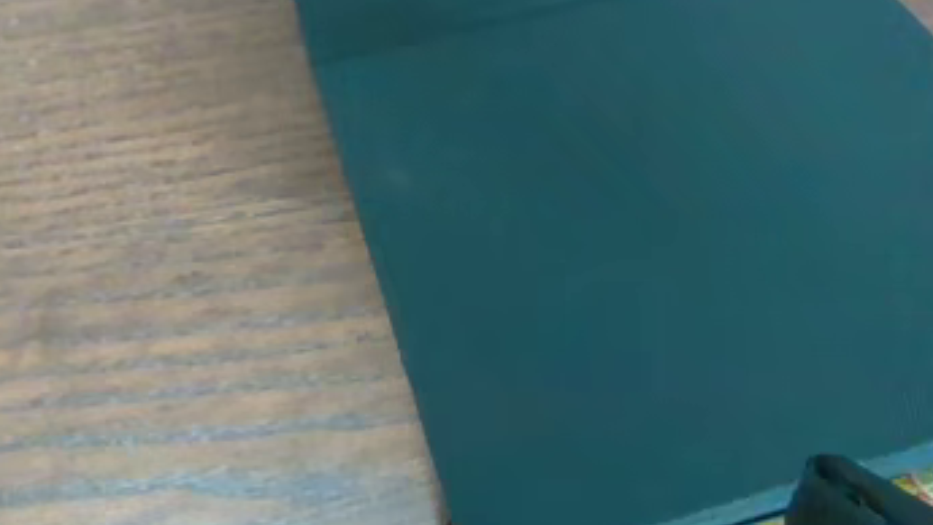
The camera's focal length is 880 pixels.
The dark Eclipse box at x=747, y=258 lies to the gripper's right.
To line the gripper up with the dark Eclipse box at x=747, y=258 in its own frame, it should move 0.106 meters right and 0.054 meters down.
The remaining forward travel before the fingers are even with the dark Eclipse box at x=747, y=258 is 0.142 meters.
